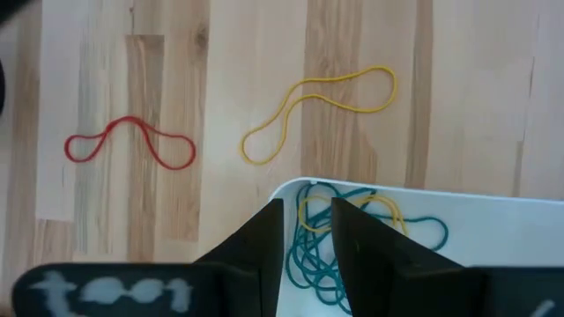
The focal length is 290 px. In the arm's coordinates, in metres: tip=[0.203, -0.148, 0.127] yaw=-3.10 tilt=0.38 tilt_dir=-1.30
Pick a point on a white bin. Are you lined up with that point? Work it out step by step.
White bin: pixel (493, 230)
Going straight down, the gripper lands at: (310, 186)
Gap right in the picture ≈ 0.147 m
Gap up in the picture ≈ -0.034 m
Picture right, in the arm's axes = (cos(yaw), sin(yaw)) = (cos(-3.10), sin(-3.10)) = (-0.999, -0.042)
Picture up, in the arm's axes = (-sin(yaw), cos(yaw)) = (0.042, -0.999)
Move = gap right * picture right + gap up * picture up = 0.147 * (-0.999, -0.042) + (-0.034) * (0.042, -0.999) = (-0.148, 0.028) m
Goal = tip + move = (0.203, -0.148) + (-0.148, 0.028) = (0.055, -0.120) m
Distance to move = sqrt((-0.148)^2 + 0.028^2) = 0.151 m
Lined up (within 0.02 m)? 0.151 >= 0.02, so no
